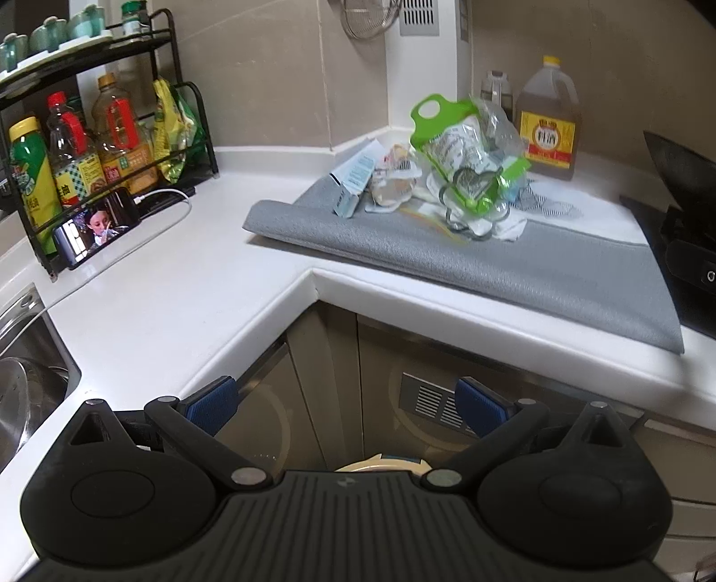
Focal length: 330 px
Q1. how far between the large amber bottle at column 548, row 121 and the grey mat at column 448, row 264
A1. 47.0 centimeters or so.

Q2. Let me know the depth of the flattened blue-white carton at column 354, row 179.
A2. Roughly 40.8 centimeters.

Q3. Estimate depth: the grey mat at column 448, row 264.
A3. That's 29.3 centimeters.

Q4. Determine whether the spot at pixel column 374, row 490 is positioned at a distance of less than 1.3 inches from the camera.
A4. No

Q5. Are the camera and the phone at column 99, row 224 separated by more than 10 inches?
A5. Yes

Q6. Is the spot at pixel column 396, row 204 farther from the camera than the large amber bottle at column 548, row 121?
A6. No

